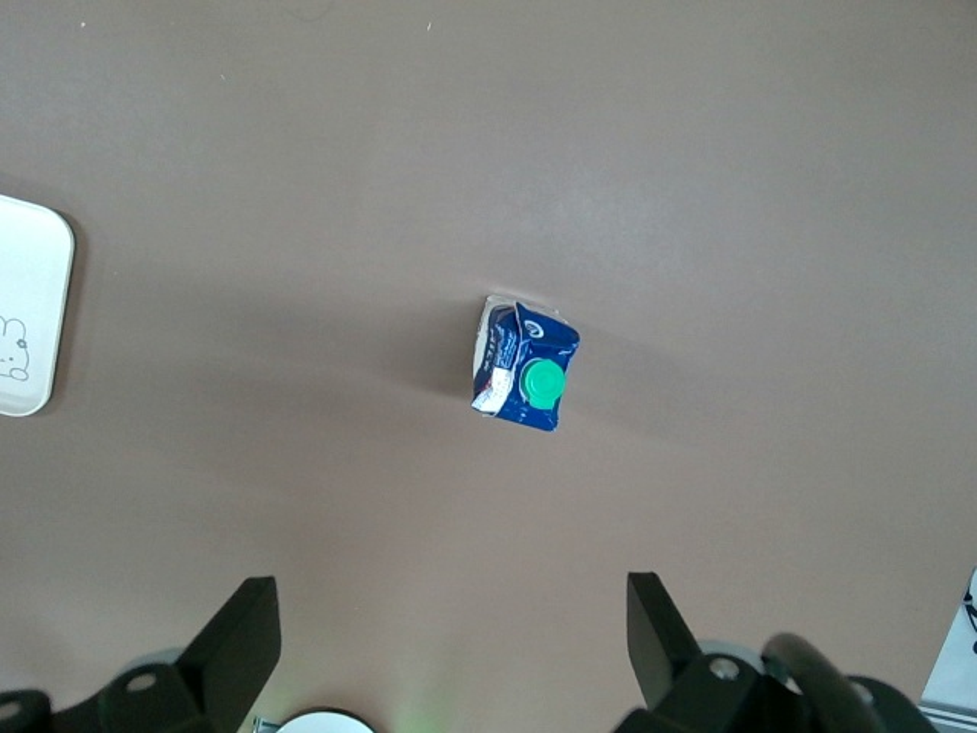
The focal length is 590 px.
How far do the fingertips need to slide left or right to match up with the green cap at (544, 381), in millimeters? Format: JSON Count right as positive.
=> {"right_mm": 51}
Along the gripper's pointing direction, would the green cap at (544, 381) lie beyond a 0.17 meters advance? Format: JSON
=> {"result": true}
